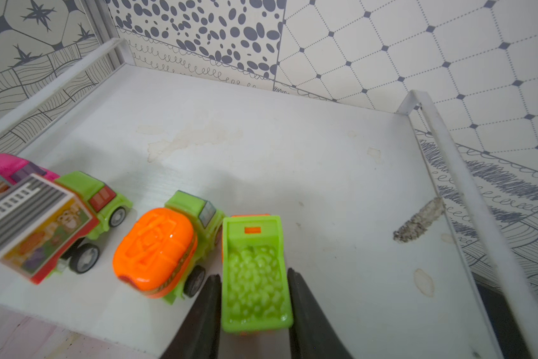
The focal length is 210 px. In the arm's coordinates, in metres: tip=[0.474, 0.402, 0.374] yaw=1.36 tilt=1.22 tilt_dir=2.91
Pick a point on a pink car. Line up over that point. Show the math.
Pink car: at (5, 165)
Spot straight below the gripper: (252, 285)
Error right in the image ≈ -0.126 m
Error up in the image ≈ 0.043 m
Image right, in the arm's axes = (cos(yaw), sin(yaw)) = (cos(1.36), sin(1.36)) = (0.209, 0.978)
Image up, in the arm's axes = (-sin(yaw), cos(yaw)) = (-0.978, 0.209)
Move = error right × image right + error up × image up = -0.126 × (0.209, 0.978) + 0.043 × (-0.978, 0.209) = (-0.068, -0.114) m
Target = tip + move = (0.474, 0.402) + (-0.068, -0.114) = (0.406, 0.288) m
Distance to move = √((-0.068)² + (-0.114)²) = 0.133 m
Lined up before the move (within 0.02 m)? 0.133 ≥ 0.02, so no
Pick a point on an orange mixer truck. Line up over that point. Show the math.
Orange mixer truck: at (153, 245)
Spot straight below the gripper: (252, 285)
Error right in the image ≈ -0.040 m
Error up in the image ≈ 0.006 m
Image right, in the arm's axes = (cos(yaw), sin(yaw)) = (cos(1.36), sin(1.36)) = (0.209, 0.978)
Image up, in the arm's axes = (-sin(yaw), cos(yaw)) = (-0.978, 0.209)
Move = error right × image right + error up × image up = -0.040 × (0.209, 0.978) + 0.006 × (-0.978, 0.209) = (-0.014, -0.038) m
Target = tip + move = (0.474, 0.402) + (-0.014, -0.038) = (0.460, 0.364) m
Distance to move = √((-0.014)² + (-0.038)²) = 0.040 m
Lined up before the move (within 0.02 m)? 0.040 ≥ 0.02, so no
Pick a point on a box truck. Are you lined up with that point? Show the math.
Box truck: at (21, 221)
Spot straight below the gripper: (252, 285)
Error right in the image ≈ -0.090 m
Error up in the image ≈ 0.011 m
Image right, in the arm's axes = (cos(yaw), sin(yaw)) = (cos(1.36), sin(1.36)) = (0.209, 0.978)
Image up, in the arm's axes = (-sin(yaw), cos(yaw)) = (-0.978, 0.209)
Move = error right × image right + error up × image up = -0.090 × (0.209, 0.978) + 0.011 × (-0.978, 0.209) = (-0.030, -0.086) m
Target = tip + move = (0.474, 0.402) + (-0.030, -0.086) = (0.444, 0.316) m
Distance to move = √((-0.030)² + (-0.086)²) = 0.091 m
Lined up (within 0.02 m)? 0.091 ≥ 0.02, so no
